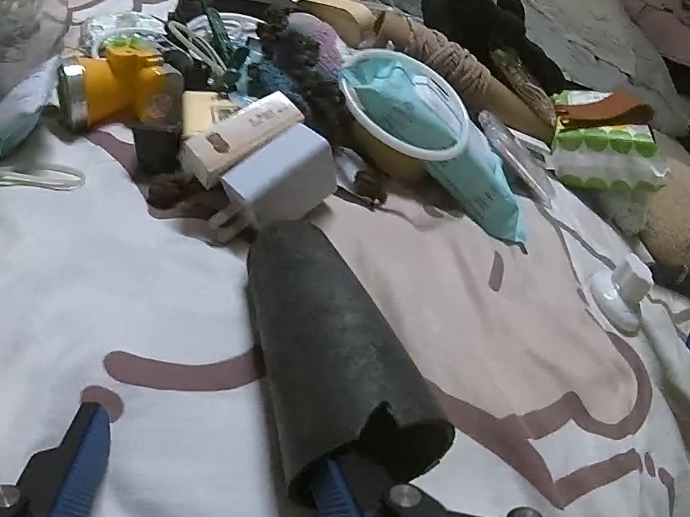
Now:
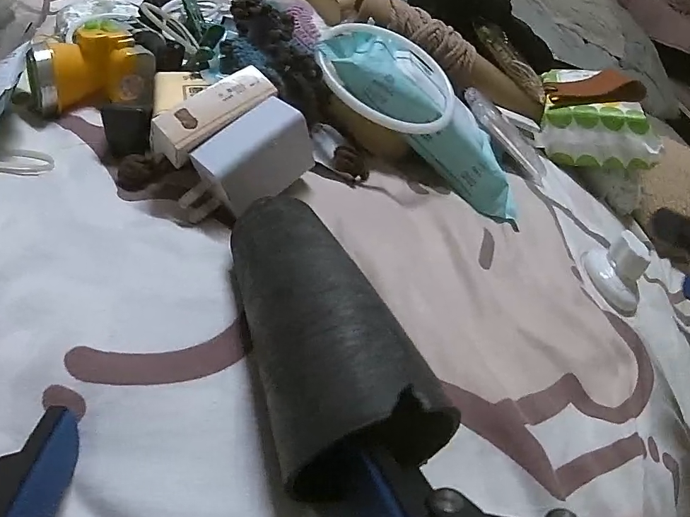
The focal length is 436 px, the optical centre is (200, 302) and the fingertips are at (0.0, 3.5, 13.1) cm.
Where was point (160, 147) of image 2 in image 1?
[190, 168]
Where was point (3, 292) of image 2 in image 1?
[41, 304]
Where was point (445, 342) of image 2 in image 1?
[456, 360]
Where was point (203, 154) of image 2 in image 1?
[233, 177]
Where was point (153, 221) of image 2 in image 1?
[184, 240]
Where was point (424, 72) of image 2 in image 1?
[441, 97]
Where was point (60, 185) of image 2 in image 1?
[91, 200]
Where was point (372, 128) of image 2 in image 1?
[392, 154]
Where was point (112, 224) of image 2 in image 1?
[143, 241]
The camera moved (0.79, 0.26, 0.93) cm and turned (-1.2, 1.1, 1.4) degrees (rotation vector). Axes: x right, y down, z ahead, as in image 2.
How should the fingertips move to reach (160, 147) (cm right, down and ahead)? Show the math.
Same point in image 1: (190, 168)
Lens distortion: too large to triangulate
Depth ≈ 17.6 cm
Right of the camera ≈ -1.7 cm
Down from the camera ≈ -6.6 cm
Offset = (right, down, depth) - fingertips = (-1.7, -6.6, 17.6) - (0.0, 3.5, 13.1) = (-1.7, -10.1, 4.5) cm
Between the fingers? no
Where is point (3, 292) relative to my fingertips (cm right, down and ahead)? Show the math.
Same point in image 1: (41, 304)
Lens distortion: too large to triangulate
Depth ≈ 14.1 cm
Right of the camera ≈ -6.9 cm
Down from the camera ≈ -0.4 cm
Offset = (right, down, depth) - fingertips = (-6.9, -0.4, 14.1) - (0.0, 3.5, 13.1) = (-6.9, -3.9, 1.0) cm
Between the fingers? no
